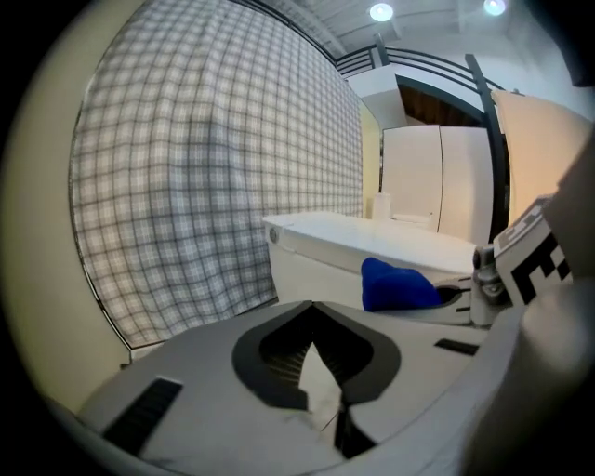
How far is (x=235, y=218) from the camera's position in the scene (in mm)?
493

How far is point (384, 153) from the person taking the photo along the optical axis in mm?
1573

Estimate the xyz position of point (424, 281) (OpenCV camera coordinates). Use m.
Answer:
(0.117, 0.045, 0.108)

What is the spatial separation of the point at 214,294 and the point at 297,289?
340 millimetres

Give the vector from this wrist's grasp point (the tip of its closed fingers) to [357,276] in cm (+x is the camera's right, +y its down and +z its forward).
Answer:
(9.5, 2.7, 14.6)

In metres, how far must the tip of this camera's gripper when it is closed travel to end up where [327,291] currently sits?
0.22

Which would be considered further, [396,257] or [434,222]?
[434,222]

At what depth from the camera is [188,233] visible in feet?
1.27

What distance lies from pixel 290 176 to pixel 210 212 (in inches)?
15.32

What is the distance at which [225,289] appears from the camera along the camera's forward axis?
0.51m

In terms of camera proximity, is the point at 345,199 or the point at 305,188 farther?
the point at 345,199

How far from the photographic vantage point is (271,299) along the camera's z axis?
69.0 cm

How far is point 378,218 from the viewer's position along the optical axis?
1445mm

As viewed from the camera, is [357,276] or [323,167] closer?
[357,276]

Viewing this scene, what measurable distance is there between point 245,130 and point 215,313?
2.403 feet

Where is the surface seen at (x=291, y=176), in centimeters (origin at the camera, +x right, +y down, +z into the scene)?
(-6.2, -28.4, 64.2)

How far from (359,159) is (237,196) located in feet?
3.60

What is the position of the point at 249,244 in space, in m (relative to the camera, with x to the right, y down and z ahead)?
(-0.224, 0.037, 0.550)

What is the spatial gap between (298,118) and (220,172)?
48.1 centimetres

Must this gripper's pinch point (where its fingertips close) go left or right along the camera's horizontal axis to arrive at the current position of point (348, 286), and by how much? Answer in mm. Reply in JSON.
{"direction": "right", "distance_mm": 83}

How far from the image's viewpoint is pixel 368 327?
0.06m

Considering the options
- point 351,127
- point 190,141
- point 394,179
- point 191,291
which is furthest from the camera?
point 394,179

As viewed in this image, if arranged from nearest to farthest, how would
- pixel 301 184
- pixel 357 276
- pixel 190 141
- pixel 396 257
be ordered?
pixel 396 257 → pixel 357 276 → pixel 190 141 → pixel 301 184

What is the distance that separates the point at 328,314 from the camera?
0.08 m

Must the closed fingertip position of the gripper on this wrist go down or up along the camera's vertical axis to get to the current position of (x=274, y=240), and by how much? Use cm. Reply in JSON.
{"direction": "up", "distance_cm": 3.8}

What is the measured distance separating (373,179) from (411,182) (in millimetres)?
791

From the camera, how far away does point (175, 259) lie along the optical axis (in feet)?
1.18
